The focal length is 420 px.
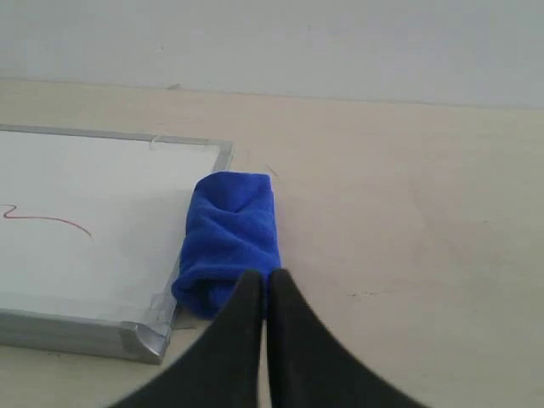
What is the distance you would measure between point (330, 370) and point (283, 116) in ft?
1.864

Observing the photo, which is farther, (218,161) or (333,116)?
(333,116)

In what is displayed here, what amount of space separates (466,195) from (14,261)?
452mm

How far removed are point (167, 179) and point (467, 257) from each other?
318 mm

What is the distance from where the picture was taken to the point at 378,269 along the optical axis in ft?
1.220

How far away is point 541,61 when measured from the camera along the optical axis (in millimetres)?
600

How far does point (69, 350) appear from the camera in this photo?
30.5cm

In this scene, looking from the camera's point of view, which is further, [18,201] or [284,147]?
[284,147]

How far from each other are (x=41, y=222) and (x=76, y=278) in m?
0.093

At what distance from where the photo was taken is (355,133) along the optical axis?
57.6 cm

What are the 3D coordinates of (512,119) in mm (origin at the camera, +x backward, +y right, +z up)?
(-623, 357, 100)

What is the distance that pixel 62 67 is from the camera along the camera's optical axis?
68.9 centimetres

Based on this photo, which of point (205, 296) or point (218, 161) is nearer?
point (205, 296)

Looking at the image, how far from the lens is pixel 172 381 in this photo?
64 mm

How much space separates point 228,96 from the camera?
0.674 metres

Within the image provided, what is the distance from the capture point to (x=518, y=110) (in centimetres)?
64.5

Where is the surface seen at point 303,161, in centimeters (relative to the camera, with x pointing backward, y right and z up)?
(-51.6, 4.0, 3.3)
